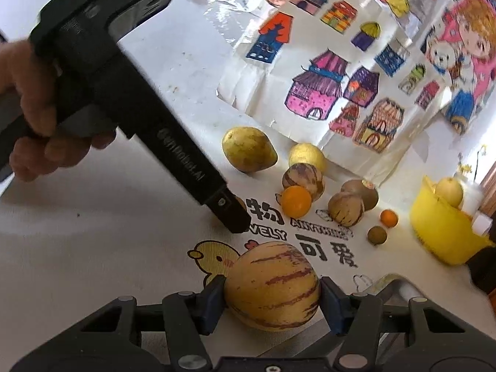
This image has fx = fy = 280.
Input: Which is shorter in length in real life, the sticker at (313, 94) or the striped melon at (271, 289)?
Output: the striped melon
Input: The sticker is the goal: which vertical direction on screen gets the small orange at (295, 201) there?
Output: up
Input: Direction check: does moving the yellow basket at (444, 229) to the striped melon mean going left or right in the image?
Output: left
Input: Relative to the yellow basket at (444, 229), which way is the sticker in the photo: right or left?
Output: left
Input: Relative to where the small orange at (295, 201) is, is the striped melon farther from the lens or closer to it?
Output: closer
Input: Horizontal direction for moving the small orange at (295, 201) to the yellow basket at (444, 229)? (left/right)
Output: right
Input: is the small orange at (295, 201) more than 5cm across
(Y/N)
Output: N
